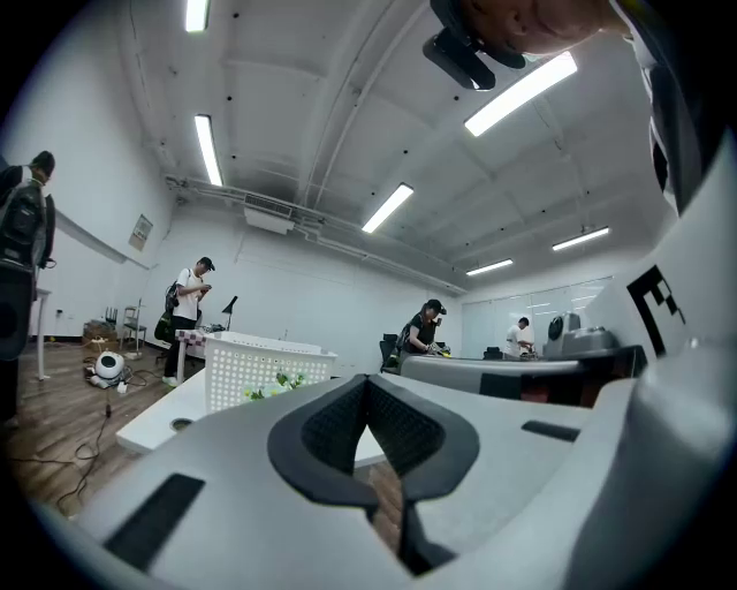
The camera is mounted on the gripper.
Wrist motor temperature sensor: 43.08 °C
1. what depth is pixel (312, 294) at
11.7 feet.
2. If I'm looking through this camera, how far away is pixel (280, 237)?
11.2 feet.
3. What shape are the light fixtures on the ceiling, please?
Long, thin rectangles
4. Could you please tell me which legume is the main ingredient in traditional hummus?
Chickpeas
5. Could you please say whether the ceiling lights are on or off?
On
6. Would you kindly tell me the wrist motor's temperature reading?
43.08 °C
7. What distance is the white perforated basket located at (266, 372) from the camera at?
1.2 feet.
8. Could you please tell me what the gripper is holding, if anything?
Nothing
